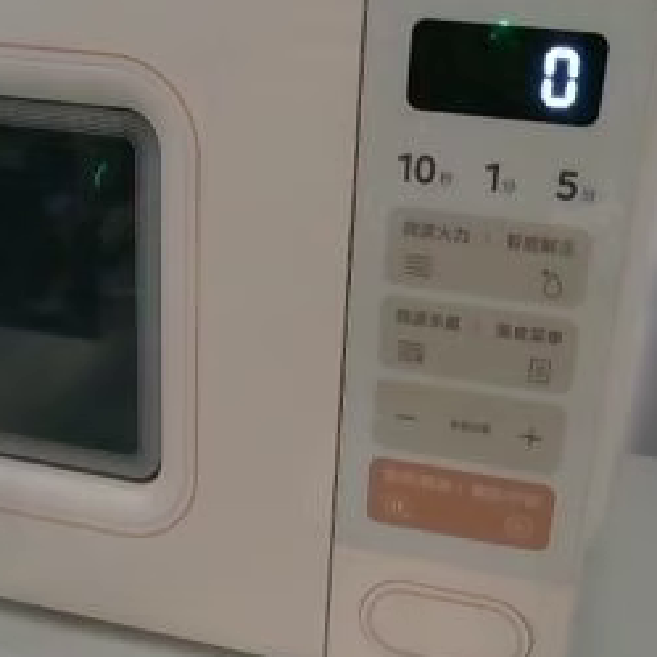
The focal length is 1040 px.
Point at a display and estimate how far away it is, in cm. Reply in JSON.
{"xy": [510, 69], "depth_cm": 28.1}
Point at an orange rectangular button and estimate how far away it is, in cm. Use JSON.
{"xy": [444, 502], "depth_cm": 33.1}
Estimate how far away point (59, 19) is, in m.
0.306
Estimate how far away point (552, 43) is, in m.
0.276
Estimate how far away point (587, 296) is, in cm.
29.7
